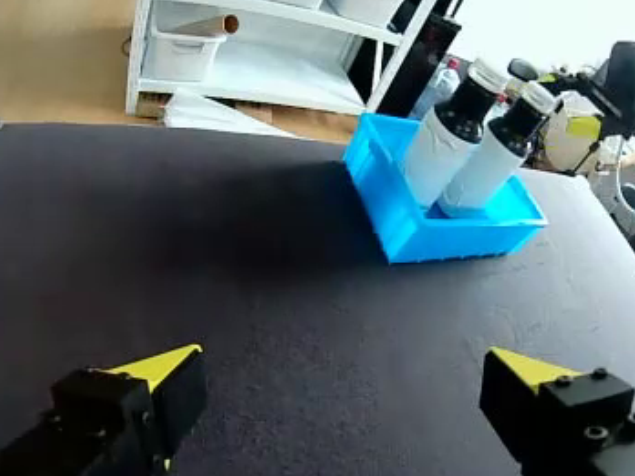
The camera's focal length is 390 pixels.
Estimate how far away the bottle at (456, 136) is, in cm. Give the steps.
Real span ~ 6.2 cm
Edge pixels: (426, 113), (474, 150)
Span in the image = sqrt((474 - 426)**2 + (150 - 113)**2) = 61 px
Depth = focal length * real span / span in the image = 390 * 6.2 / 61 = 39.6 cm
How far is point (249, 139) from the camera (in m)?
0.44
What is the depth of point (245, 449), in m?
0.22
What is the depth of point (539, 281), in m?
0.49
